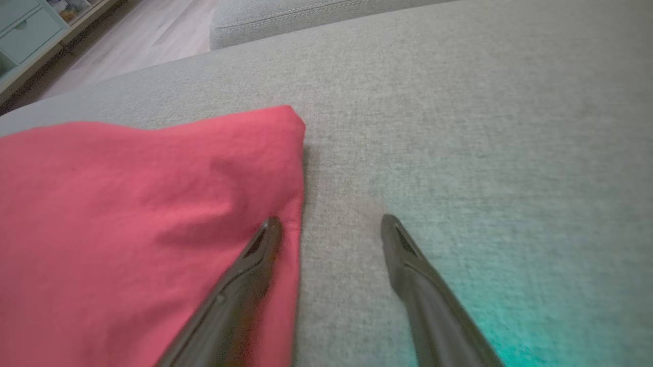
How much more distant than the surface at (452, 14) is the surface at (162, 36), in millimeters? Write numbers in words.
one thousand three hundred four millimetres
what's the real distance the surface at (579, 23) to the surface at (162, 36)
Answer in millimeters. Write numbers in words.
one thousand nine hundred seventy-two millimetres
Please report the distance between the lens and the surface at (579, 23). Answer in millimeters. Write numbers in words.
one hundred twenty-nine millimetres
